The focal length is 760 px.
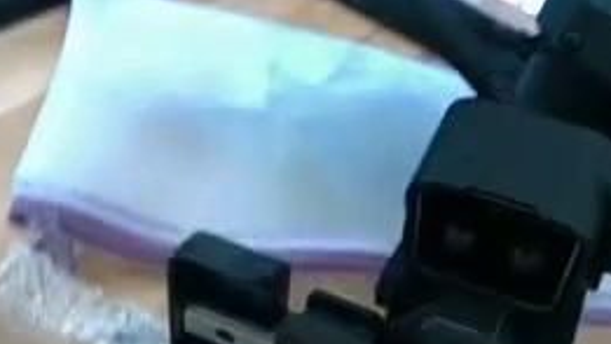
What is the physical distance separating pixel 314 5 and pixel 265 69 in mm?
156

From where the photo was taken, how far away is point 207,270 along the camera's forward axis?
0.230 metres

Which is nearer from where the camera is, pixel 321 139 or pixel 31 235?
pixel 31 235

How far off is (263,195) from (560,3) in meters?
0.185

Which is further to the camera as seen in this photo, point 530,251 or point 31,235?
point 31,235

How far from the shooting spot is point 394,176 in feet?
1.422

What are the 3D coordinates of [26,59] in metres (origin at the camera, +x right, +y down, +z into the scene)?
(-0.153, -0.060, 0.434)

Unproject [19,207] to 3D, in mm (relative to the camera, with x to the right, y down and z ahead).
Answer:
(-117, 15, 315)

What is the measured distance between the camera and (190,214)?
356 millimetres

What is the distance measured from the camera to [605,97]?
0.775 ft

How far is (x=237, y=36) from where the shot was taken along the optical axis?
1.589 feet

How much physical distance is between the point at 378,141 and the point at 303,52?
0.085m

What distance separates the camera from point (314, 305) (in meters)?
0.229

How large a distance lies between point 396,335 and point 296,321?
2.9 cm

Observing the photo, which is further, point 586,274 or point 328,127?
point 328,127

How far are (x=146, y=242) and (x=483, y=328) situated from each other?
17.7 centimetres

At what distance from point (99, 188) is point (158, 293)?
0.055 metres

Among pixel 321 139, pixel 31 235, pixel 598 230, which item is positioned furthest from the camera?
pixel 321 139

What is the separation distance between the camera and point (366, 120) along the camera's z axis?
0.466 meters

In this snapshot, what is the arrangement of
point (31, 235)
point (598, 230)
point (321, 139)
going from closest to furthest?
point (598, 230) < point (31, 235) < point (321, 139)

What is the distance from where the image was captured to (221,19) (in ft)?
1.623

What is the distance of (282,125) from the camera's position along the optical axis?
17.09 inches

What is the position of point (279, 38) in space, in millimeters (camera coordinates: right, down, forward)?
(-16, -84, 501)
